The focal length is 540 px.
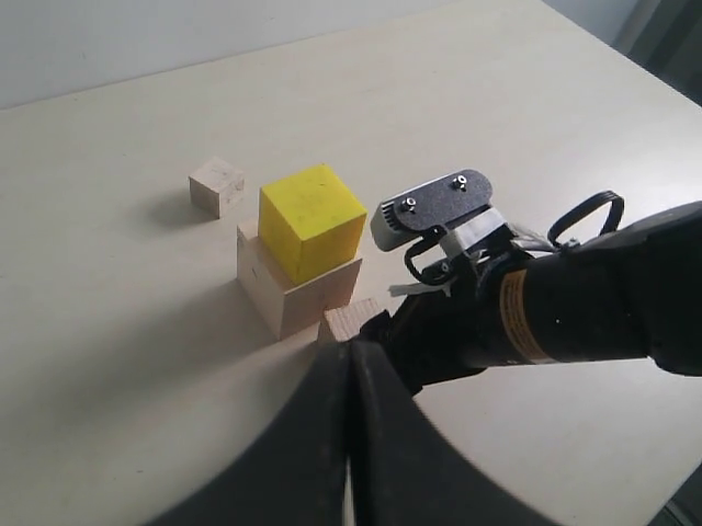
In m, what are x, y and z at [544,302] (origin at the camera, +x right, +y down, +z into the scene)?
(0.099, 0.033, 0.275)

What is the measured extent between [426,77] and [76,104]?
18.25 inches

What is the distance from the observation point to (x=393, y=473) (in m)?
0.069

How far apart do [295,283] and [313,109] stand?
34.3cm

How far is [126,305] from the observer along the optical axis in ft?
1.586

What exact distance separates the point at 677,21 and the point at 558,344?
2.000m

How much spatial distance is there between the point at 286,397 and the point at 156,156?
31.8cm

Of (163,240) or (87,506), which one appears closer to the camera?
(87,506)

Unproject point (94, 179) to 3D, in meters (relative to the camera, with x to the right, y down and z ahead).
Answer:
(-0.267, -0.063, 0.571)

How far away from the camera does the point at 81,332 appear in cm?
46.1

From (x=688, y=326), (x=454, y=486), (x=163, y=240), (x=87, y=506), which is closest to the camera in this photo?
(x=454, y=486)

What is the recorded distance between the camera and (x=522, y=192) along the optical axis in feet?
2.166

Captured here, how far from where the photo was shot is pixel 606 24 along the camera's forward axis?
137.4 centimetres

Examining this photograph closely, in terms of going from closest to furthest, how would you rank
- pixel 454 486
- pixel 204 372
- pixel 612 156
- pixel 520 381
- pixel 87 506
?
pixel 454 486
pixel 87 506
pixel 204 372
pixel 520 381
pixel 612 156

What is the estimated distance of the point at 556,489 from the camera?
437 millimetres

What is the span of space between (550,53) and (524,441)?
0.659 meters

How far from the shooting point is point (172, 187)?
1.901 ft

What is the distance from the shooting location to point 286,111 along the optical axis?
692mm

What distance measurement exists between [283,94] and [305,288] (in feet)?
1.184

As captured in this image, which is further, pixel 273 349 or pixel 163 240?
pixel 163 240

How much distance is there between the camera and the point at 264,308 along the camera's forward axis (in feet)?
1.581

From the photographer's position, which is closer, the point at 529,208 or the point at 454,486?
the point at 454,486

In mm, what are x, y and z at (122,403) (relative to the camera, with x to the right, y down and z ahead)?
(-178, 130, 429)
